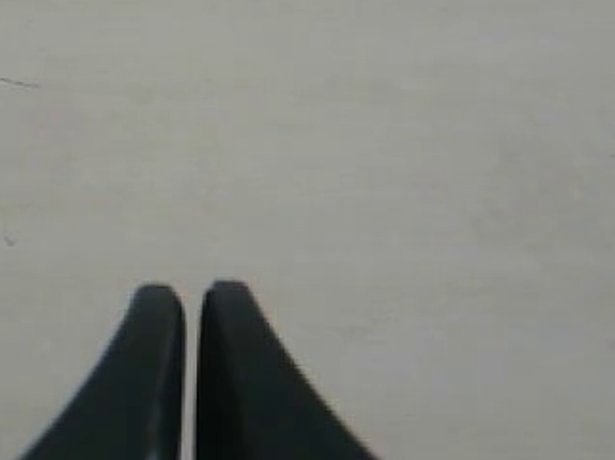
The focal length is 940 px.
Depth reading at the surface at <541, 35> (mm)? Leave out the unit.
522
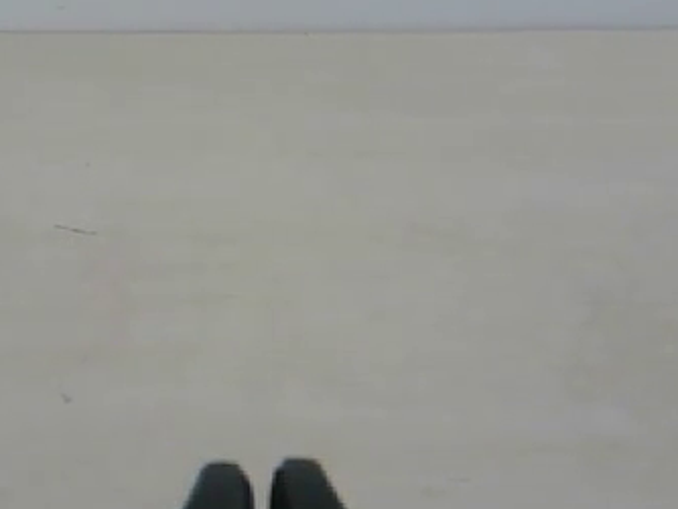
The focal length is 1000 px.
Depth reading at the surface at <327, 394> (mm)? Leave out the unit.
387
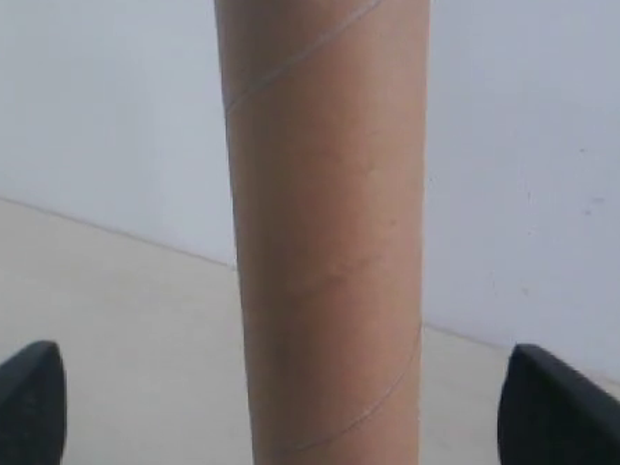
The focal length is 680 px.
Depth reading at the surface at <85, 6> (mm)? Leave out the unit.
584
